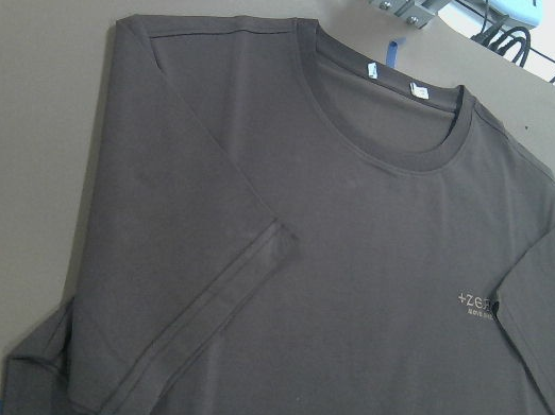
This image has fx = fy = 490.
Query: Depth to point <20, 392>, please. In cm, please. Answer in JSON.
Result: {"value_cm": 24.5}
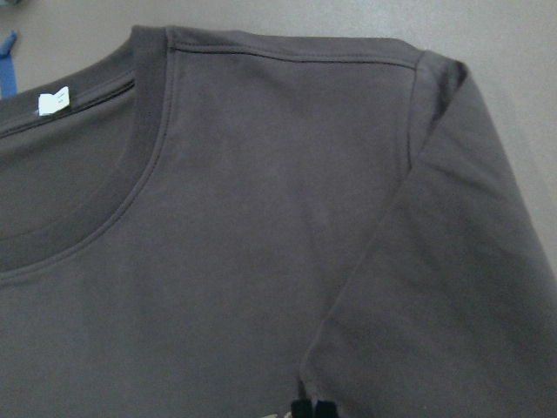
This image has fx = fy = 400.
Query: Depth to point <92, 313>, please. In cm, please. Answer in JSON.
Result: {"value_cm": 19.7}
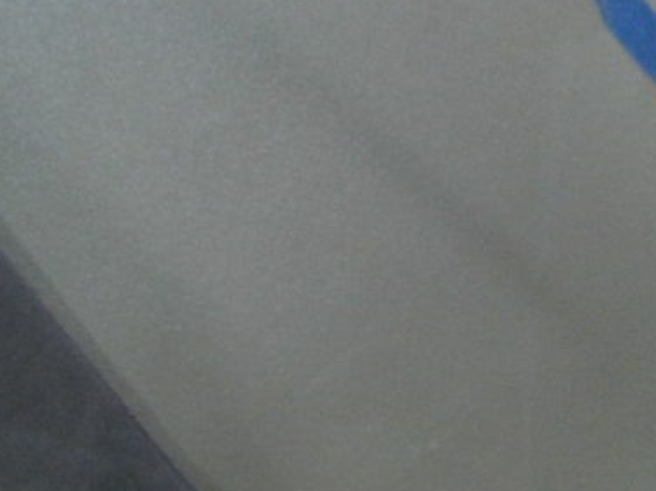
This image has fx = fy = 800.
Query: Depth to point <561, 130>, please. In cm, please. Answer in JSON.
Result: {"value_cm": 17.3}
